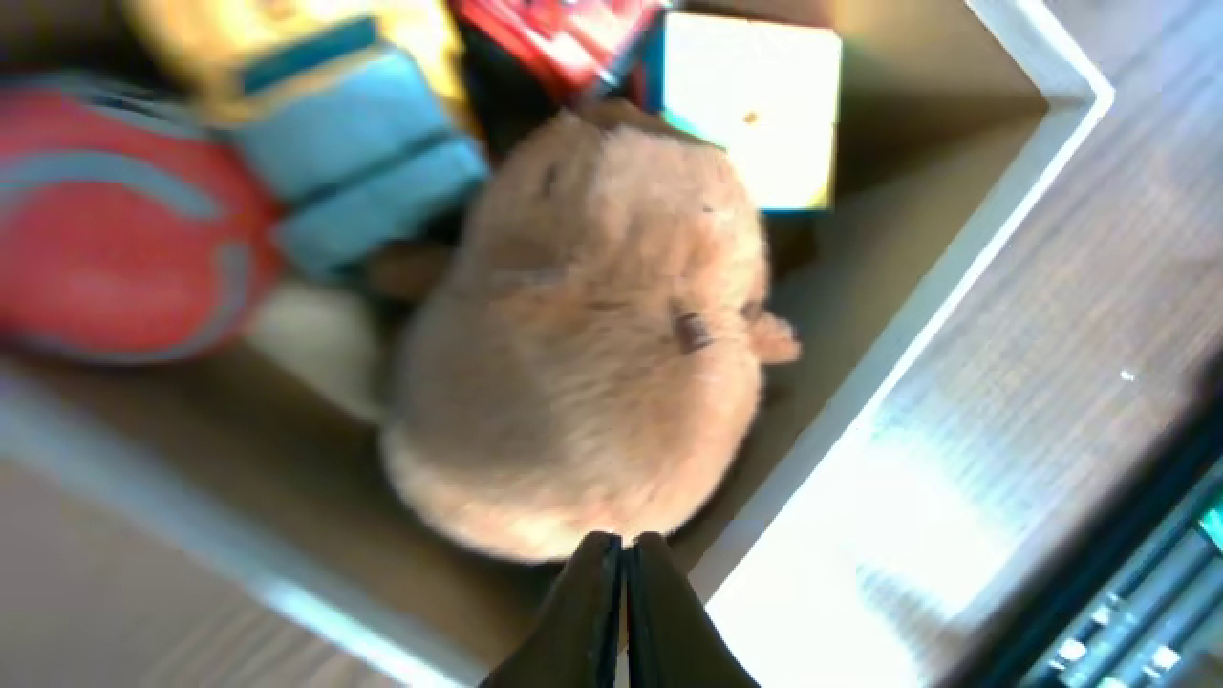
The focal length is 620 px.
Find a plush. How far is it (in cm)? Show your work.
Position in the image: (581, 364)
Edge pixels: (487, 552), (709, 146)
Span in pixels = √((709 - 487)² + (552 - 146)²) = 463 px
Physical span ≈ 10.7 cm
Distance from the camera = focal length · physical span / span in pixels = 620 · 10.7 / 463 = 14.3 cm
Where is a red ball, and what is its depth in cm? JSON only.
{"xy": [115, 218], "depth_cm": 11.4}
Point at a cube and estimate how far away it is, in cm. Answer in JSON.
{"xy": [753, 106], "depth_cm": 17.5}
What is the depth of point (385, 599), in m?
0.130
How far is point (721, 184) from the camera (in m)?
0.141
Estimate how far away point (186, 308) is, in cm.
12.5
